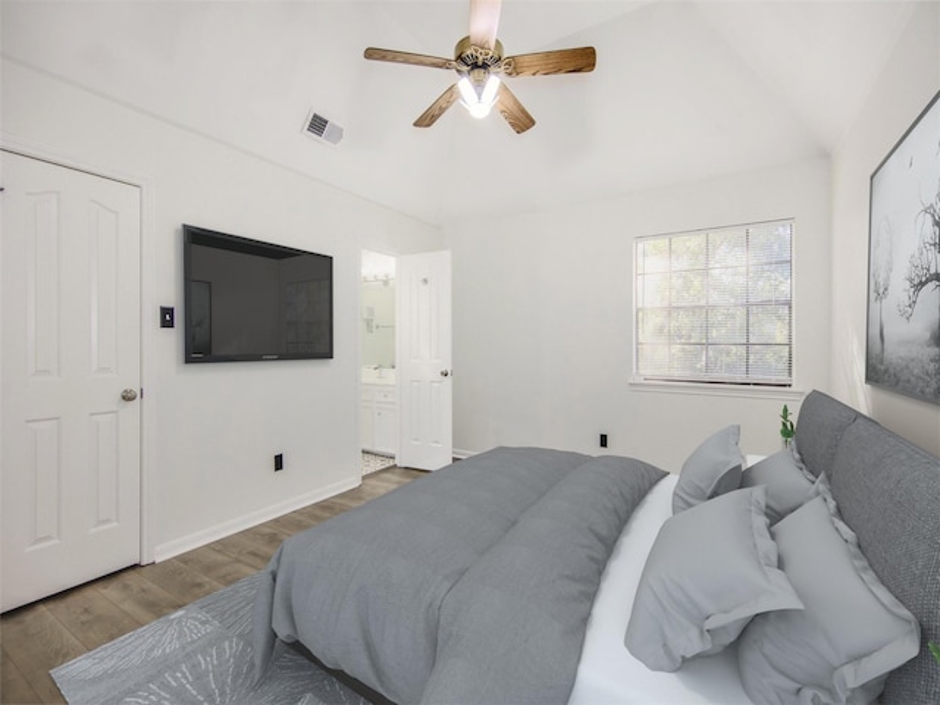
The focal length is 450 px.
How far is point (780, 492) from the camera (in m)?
1.67
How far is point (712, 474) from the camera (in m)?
1.78
